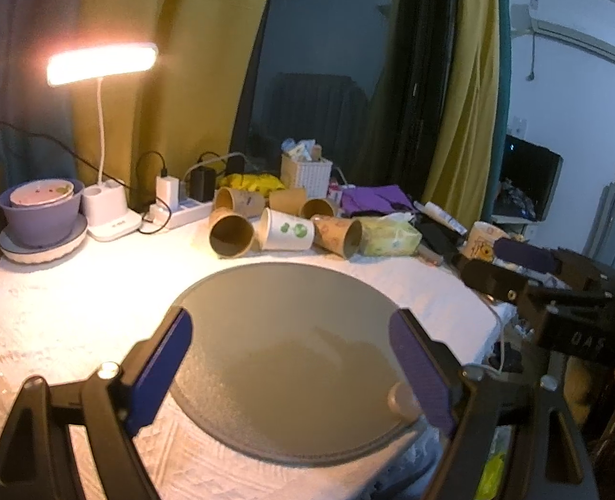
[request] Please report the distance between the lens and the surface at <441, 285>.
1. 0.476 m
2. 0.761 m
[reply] 1. 0.476 m
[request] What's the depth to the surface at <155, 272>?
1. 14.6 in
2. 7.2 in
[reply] 1. 14.6 in
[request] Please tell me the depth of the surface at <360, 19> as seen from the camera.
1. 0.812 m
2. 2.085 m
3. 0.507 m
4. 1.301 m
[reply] 1. 0.812 m
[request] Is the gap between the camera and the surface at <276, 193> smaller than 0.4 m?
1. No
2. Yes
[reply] 1. No
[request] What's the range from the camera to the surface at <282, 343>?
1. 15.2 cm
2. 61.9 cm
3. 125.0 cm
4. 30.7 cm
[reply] 4. 30.7 cm
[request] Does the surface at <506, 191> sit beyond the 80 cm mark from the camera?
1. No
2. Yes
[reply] 2. Yes
